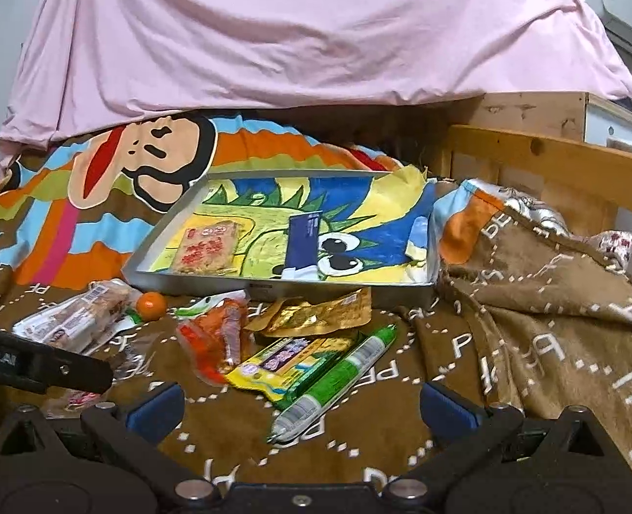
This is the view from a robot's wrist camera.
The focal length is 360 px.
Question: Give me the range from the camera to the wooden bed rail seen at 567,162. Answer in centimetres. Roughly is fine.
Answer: 34 cm

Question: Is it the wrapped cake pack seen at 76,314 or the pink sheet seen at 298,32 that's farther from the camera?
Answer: the pink sheet

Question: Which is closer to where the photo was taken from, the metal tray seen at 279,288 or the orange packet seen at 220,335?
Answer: the orange packet

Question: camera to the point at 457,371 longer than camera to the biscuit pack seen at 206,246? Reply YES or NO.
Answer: NO

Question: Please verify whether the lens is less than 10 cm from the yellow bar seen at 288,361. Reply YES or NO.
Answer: NO

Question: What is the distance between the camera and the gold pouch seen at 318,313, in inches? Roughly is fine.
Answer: 12 in

